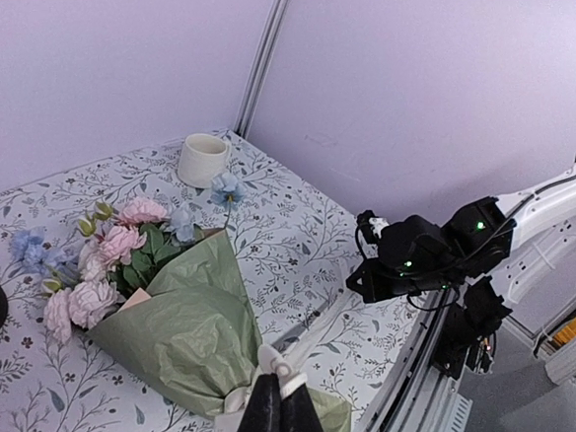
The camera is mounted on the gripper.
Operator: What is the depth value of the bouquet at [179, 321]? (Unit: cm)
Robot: Looks like 34.4 cm.
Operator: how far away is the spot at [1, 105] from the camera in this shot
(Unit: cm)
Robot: 39.7 cm.
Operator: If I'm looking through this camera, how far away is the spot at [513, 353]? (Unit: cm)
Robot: Approximately 60.3 cm.
